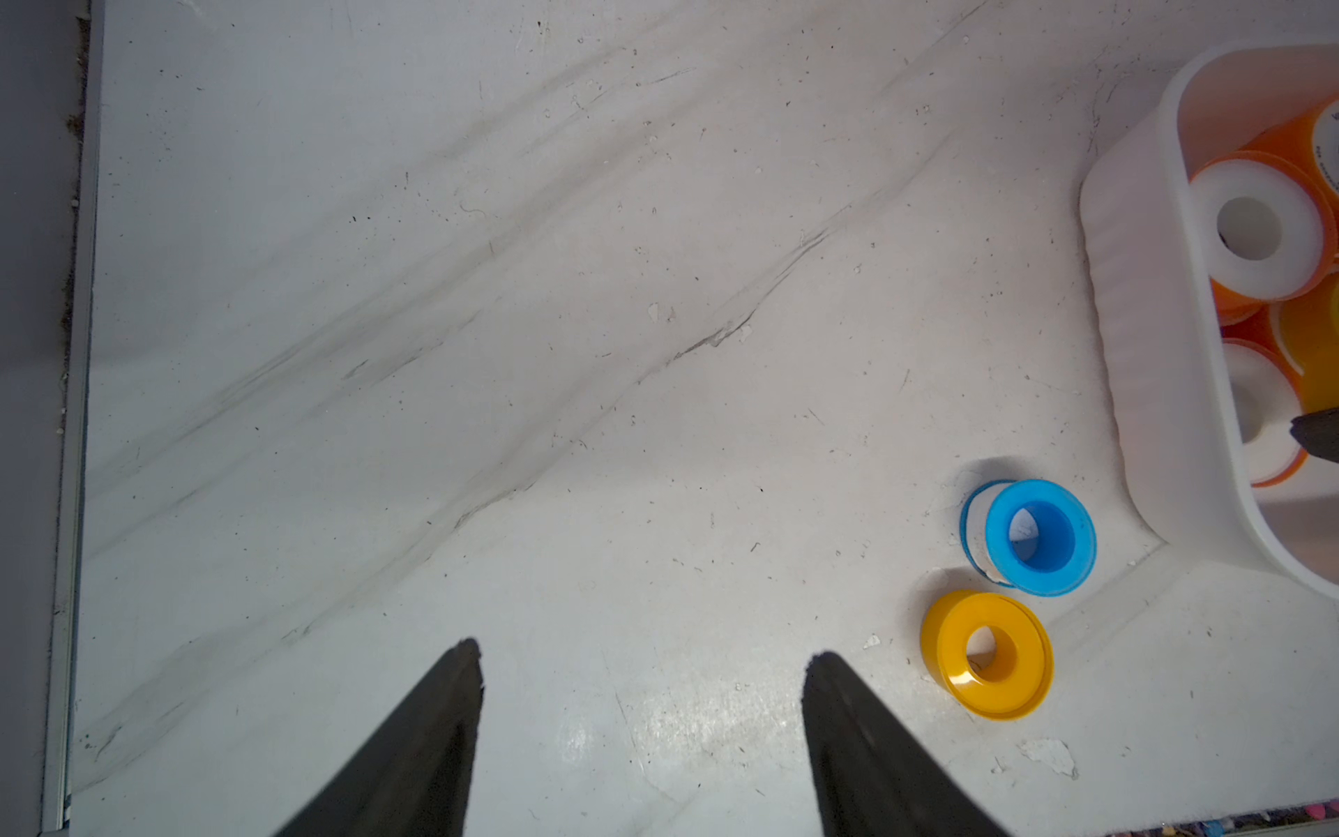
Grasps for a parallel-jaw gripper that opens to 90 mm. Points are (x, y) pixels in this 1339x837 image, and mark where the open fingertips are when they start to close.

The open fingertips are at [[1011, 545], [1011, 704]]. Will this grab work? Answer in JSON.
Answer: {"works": false, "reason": "blocked"}

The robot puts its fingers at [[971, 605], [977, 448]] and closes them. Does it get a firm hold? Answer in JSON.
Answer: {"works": false, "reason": "blocked"}

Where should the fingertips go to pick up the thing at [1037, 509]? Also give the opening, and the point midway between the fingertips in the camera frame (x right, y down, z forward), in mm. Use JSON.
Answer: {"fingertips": [[1016, 610], [1017, 459]], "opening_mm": 75, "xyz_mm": [192, 60, 252]}

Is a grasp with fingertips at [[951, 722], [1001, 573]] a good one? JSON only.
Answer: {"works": false, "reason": "blocked"}

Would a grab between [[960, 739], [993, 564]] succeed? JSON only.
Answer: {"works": false, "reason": "blocked"}

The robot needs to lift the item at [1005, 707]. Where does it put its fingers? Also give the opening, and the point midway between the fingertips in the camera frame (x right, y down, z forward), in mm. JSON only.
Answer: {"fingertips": [[895, 651], [1059, 647]], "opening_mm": 85, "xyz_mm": [166, 116, 245]}

